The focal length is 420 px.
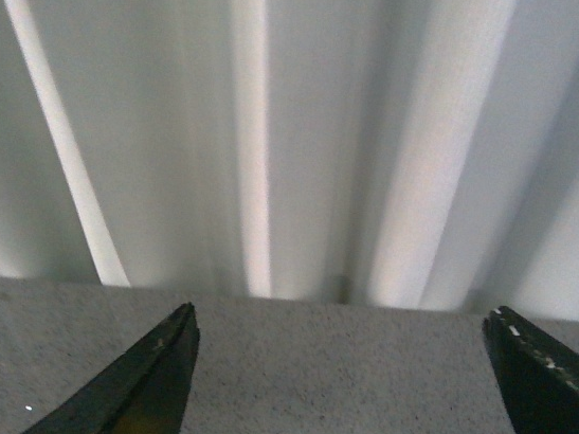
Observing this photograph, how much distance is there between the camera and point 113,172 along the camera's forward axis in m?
0.378

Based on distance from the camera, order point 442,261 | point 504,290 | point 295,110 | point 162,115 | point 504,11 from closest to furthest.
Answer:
1. point 504,11
2. point 295,110
3. point 162,115
4. point 442,261
5. point 504,290

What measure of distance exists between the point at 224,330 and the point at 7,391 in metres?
0.194

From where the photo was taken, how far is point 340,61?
13.06 inches

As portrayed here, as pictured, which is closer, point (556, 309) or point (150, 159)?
point (150, 159)

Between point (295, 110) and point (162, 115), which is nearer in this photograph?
point (295, 110)

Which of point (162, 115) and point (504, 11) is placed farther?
point (162, 115)

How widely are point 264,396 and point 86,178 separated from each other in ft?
0.807

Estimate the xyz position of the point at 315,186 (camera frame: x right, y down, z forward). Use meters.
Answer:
(0.025, -0.028, 0.392)

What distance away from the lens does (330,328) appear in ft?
1.435

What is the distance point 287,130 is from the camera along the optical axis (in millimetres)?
343

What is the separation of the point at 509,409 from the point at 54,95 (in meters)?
0.351

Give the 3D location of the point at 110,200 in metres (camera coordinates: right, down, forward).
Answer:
(-0.164, -0.015, 0.389)

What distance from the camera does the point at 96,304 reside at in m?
0.455

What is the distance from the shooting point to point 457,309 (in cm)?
46.5

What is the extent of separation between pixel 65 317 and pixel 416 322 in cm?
36.9

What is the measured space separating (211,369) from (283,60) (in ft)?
0.913

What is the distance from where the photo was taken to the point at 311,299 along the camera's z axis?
1.541ft

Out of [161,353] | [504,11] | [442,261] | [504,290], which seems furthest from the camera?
[504,290]

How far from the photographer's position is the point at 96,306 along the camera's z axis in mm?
452

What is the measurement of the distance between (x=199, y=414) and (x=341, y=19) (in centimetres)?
33.8

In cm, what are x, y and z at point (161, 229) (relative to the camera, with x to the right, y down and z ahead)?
(-13.0, 1.2, 43.2)

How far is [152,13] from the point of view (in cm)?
32.0
